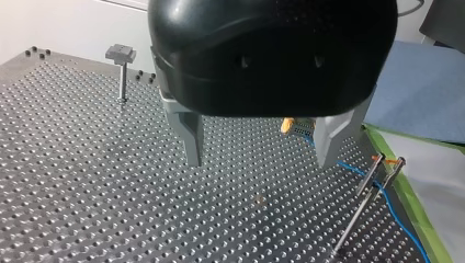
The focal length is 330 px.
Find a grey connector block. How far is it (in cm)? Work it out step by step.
Pixel: (120, 53)
Endpoints: (107, 51), (133, 57)
Apparent size = sqrt((133 - 107)^2 + (57 - 51)^2) = 27 px
Physical size ≈ 4.4 cm
Distance from the camera = focal length * physical size / apparent size = 330 * 4.4 / 27 = 53.8 cm
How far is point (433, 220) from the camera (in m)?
0.59
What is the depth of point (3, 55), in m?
1.27
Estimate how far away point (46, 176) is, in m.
0.46
